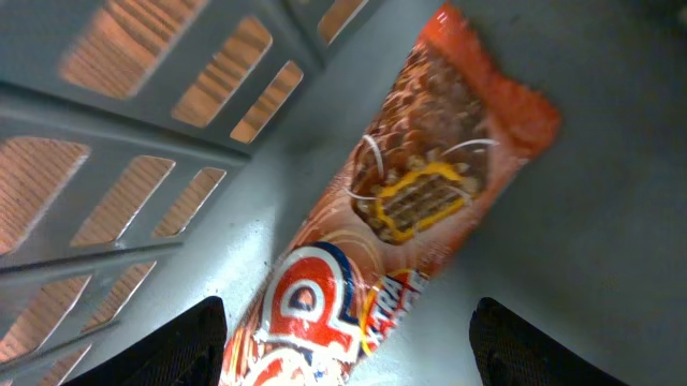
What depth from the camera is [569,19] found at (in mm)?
120

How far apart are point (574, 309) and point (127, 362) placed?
133mm

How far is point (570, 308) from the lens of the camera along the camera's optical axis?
12.0cm

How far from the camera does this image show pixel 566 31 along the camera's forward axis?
12.0 centimetres

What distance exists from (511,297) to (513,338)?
0.055 m

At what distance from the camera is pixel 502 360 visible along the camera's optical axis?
0.078 m

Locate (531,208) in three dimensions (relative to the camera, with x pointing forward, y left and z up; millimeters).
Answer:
(122, -65, -5)

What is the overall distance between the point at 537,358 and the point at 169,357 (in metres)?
0.072

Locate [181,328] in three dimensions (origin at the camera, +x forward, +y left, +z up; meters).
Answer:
(0.077, 0.037, -0.030)

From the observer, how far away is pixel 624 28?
11.8 centimetres

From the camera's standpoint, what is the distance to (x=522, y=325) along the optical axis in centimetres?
7.5

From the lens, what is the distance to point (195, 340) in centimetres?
8.3

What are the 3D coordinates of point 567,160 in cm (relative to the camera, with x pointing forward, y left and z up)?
(12.1, -7.7, 1.2)

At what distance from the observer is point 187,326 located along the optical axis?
0.079 m

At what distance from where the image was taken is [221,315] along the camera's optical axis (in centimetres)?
9.9

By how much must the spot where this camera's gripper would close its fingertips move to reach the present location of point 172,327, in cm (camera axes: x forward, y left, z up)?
(-2.0, 3.7, 0.5)

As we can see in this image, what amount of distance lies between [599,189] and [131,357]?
0.142 m
